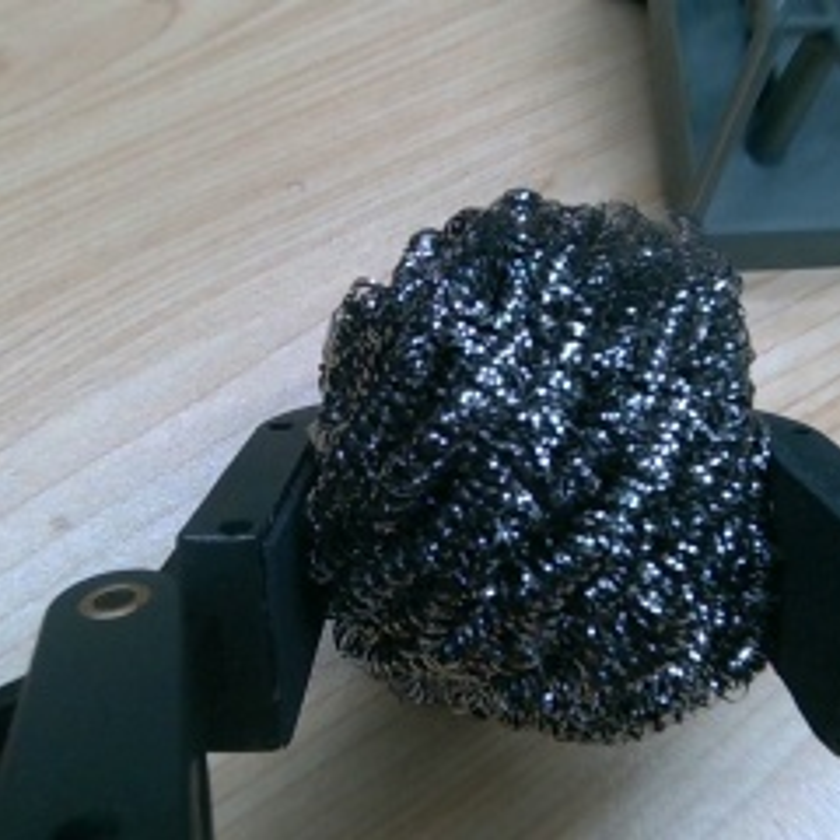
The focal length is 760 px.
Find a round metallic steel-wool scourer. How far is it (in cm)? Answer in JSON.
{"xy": [540, 565], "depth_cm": 7.1}
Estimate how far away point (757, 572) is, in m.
0.079
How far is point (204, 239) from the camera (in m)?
0.159
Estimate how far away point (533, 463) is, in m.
0.071
